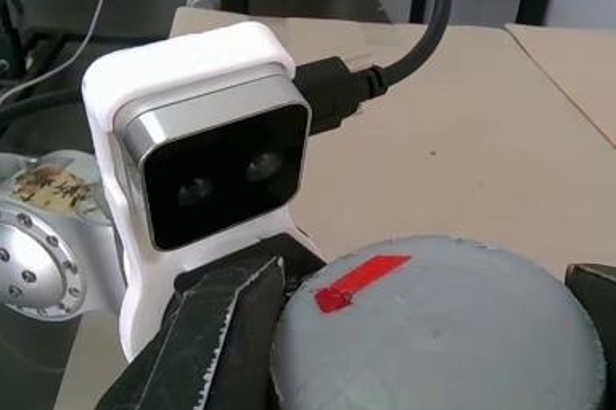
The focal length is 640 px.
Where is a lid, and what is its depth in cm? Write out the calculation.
Location: (436, 357)
Endpoints: (275, 384), (603, 384)
Apparent size = 603 - 275 = 328 px
Real size: about 4.3 cm
Depth = focal length * real size / apparent size = 640 * 4.3 / 328 = 8.4 cm
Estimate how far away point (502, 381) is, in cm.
8.1
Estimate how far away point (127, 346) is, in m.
0.169
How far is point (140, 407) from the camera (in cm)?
6.3
